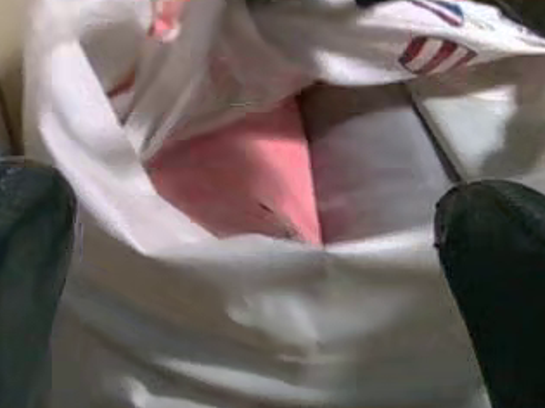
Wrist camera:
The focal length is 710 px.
> What's the z-distance of the spot at pixel [464, 303] from the camera? I need it in centimeters. Leave out the unit.
10.1
> Is the spot at pixel [455, 242] further away from the camera than the spot at pixel [229, 318]?
no
> Which is the more faraway one, the spot at pixel [33, 83] or the spot at pixel [272, 123]?
spot at pixel [272, 123]
> the spot at pixel [362, 9] or the spot at pixel [19, 166] nearer to camera
spot at pixel [19, 166]
